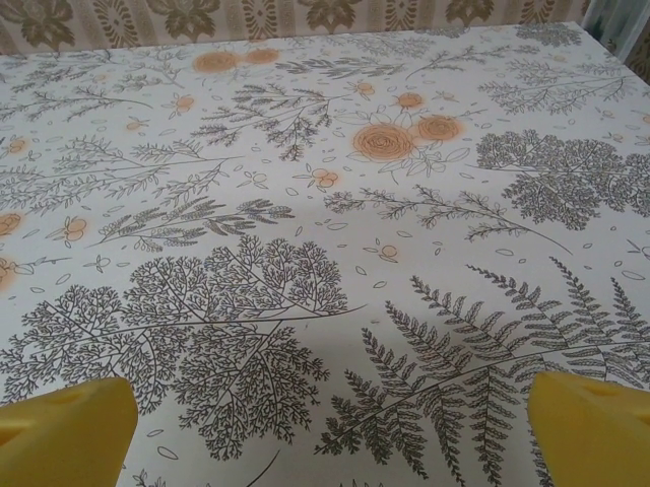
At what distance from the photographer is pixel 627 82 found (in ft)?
1.00

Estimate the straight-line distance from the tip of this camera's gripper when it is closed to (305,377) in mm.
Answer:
74

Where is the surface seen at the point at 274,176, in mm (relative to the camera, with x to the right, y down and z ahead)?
(-33, -42, 246)

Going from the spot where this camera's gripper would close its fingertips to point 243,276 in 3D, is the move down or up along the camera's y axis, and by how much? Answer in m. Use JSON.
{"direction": "up", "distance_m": 0.019}

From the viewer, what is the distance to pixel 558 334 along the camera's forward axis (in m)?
0.17

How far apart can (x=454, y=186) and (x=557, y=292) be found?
3.25 inches

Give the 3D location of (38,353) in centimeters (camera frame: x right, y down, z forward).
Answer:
(-12.9, 4.9, 17.4)

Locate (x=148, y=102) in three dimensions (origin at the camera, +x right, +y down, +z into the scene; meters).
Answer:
(-0.139, -0.109, 0.306)

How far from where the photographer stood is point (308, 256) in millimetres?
205

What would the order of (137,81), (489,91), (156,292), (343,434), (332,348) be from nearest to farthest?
(343,434)
(332,348)
(156,292)
(489,91)
(137,81)

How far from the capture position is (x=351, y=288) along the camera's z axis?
0.19 metres

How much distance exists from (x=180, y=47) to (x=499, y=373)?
14.85 inches

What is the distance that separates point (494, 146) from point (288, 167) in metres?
0.14

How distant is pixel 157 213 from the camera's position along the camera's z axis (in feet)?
0.75

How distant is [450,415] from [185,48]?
0.37 metres

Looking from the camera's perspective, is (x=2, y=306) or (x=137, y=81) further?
(x=137, y=81)

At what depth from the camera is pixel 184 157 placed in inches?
10.25

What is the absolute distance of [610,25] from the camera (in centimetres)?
39.2

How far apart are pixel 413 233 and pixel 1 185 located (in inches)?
10.11

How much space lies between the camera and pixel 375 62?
0.34 meters

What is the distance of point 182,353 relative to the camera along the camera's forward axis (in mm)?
172

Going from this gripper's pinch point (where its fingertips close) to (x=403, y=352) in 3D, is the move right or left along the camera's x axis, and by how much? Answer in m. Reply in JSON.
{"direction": "right", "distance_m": 0.031}

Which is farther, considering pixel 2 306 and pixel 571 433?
pixel 2 306

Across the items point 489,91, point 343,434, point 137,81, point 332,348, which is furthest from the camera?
point 137,81

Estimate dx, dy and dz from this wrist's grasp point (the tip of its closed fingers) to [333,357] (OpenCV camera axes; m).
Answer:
(0.001, 0.013, 0.076)

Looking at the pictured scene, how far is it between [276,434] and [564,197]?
0.20m

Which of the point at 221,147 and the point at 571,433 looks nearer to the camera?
the point at 571,433
